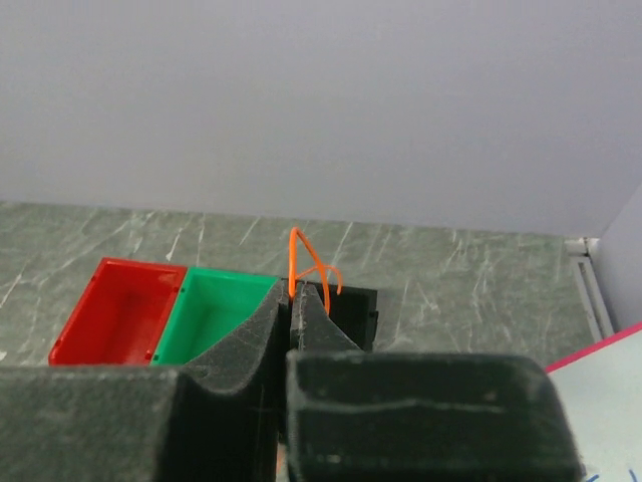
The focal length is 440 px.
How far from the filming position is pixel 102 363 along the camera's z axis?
0.561 metres

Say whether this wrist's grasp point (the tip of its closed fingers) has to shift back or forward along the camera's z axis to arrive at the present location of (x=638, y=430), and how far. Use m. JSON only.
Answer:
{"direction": "forward", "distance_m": 0.198}

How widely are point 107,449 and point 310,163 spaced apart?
600 millimetres

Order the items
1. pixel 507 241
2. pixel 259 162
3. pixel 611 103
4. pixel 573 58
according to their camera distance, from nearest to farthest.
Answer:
pixel 573 58 < pixel 611 103 < pixel 259 162 < pixel 507 241

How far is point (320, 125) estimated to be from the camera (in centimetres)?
56.6

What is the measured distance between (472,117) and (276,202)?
31.1cm

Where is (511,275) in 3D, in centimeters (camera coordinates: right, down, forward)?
(27.5, 5.0, 63.3)

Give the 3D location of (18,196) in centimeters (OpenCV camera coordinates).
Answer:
(-52.5, -7.7, 73.8)

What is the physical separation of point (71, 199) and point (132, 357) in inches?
13.02

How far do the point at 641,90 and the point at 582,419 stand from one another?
36.0 cm

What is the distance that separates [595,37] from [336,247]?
15.93 inches

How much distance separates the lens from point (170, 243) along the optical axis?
0.681 metres

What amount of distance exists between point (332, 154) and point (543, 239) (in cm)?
35.3

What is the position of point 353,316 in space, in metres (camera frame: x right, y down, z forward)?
(0.040, 0.094, 0.542)

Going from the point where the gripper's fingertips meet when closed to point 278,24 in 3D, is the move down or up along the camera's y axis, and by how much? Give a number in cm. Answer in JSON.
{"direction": "up", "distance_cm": 25.2}

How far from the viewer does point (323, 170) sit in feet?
2.054

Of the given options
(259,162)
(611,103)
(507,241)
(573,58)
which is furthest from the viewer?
(507,241)

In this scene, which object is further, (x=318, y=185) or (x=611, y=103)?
(x=318, y=185)

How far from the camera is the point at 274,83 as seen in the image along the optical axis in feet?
1.721

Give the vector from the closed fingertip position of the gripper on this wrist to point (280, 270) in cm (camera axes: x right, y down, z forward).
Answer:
(-5.2, 2.6, 49.6)

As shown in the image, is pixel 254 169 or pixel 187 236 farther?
pixel 187 236

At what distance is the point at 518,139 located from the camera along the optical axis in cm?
55.0

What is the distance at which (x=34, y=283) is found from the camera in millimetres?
640

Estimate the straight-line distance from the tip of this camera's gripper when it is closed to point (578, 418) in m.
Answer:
0.359

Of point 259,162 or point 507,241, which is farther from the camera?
point 507,241

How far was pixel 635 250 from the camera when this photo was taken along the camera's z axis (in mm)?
591

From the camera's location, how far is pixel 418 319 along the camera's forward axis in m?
0.593
